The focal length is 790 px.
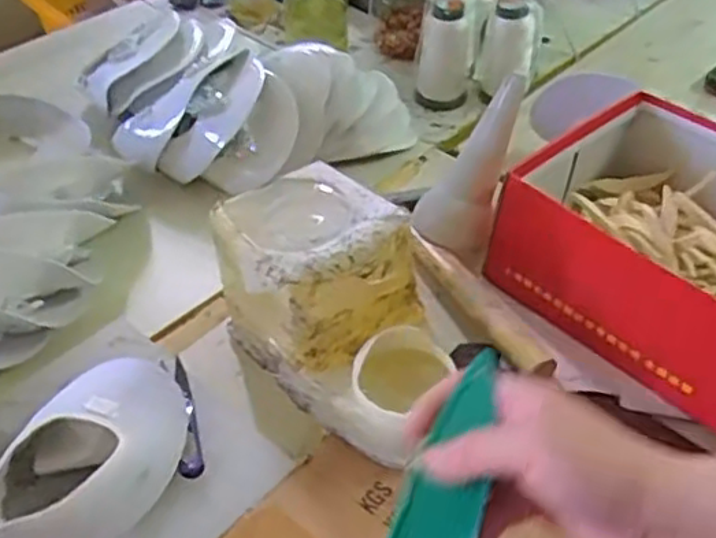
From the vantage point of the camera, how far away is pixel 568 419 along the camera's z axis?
37.0cm

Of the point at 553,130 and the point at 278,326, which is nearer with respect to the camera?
the point at 278,326

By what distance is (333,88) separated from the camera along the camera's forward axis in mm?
760

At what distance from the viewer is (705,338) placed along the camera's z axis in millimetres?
539

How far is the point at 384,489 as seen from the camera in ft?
1.700

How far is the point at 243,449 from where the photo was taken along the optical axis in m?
0.539

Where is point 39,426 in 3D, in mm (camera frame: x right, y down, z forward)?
(-205, 101, 506)

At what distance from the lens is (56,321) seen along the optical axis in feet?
2.015

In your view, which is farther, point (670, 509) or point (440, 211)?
point (440, 211)

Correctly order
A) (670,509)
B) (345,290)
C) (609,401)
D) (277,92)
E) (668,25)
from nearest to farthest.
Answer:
1. (670,509)
2. (345,290)
3. (609,401)
4. (277,92)
5. (668,25)

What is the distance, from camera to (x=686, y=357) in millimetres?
560

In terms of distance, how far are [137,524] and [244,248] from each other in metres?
0.188

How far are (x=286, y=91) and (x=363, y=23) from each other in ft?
1.198

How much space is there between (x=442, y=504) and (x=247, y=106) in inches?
18.66

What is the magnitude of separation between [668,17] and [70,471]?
95.4cm

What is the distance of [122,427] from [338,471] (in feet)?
0.472

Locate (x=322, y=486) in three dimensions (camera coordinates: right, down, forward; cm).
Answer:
(-2.3, 14.2, 51.8)

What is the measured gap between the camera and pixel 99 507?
467 mm

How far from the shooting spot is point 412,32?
1.017 metres

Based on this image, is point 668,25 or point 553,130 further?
point 668,25

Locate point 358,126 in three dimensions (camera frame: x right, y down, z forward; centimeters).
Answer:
(0.0, -14.6, 80.5)

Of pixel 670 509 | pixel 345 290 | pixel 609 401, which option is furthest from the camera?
pixel 609 401

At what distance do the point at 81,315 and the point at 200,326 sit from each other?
0.315ft
